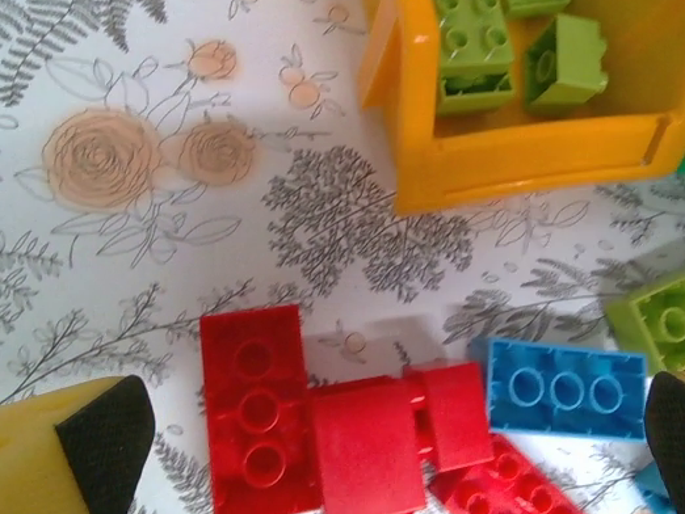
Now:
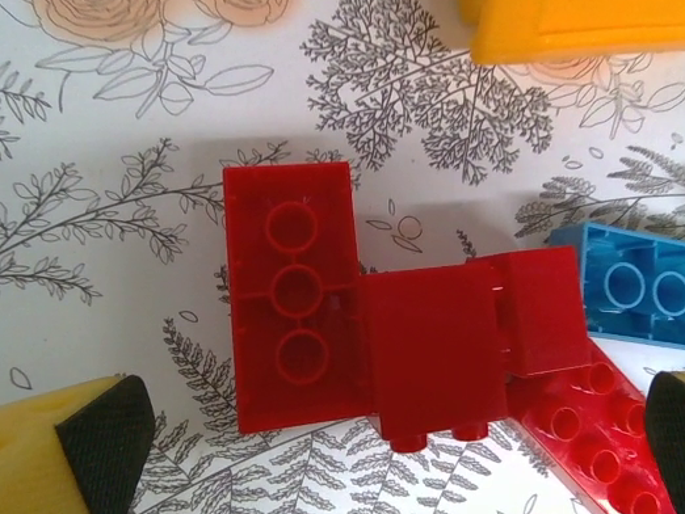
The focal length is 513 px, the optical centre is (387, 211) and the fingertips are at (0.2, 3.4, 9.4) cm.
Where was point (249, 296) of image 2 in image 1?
[222, 418]
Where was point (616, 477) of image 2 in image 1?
out of view
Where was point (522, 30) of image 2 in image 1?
[430, 192]
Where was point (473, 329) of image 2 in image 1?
[397, 437]
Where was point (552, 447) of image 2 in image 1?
out of view
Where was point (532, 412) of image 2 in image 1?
[454, 497]
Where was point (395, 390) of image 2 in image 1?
[336, 490]
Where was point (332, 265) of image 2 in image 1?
[287, 388]
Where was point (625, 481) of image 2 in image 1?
out of view
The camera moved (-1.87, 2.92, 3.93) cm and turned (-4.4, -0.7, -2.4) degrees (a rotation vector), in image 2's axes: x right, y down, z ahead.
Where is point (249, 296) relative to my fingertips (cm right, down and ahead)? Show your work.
Match in image 1: (222, 418)
Lens distortion: small
With the camera's turn undone = (222, 418) rotated by (4.4, 0.7, 2.4) degrees = (226, 366)
Disparity in y = 366 - 296 = 70 px
Pixels from centre = 366 - 211 = 155 px
Depth = (focal length × move down - pixels from centre × move ahead) / disparity = (513 × 2.92 - 155 × 3.93) / 70 = (1497.96 - 609.15) / 70 = 888.81 / 70 = 12.7 cm
Right of the camera = (x - centre x) × depth / focal length = (249 - 387) × 12.7 / 513 = -3.4 cm
Down from the camera = (y - centre y) × depth / focal length = (296 - 211) × 12.7 / 513 = 2.1 cm
Offset = (right, down, depth) - fingertips = (-3.4, 2.1, 12.7) - (0.2, 3.4, 9.4) = (-3.6, -1.3, 3.3) cm
Between the fingers? no
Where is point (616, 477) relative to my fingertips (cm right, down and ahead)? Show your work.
Match in image 1: out of view, so can't triangulate
Depth ≈ 13.9 cm
Right of the camera = (x - centre x) × depth / focal length = (616 - 387) × 13.9 / 513 = 6.2 cm
Down from the camera = (y - centre y) × depth / focal length = (477 - 211) × 13.9 / 513 = 7.2 cm
Offset = (right, down, depth) - fingertips = (6.2, 7.2, 13.9) - (0.2, 3.4, 9.4) = (6.0, 3.8, 4.5) cm
Between the fingers? no
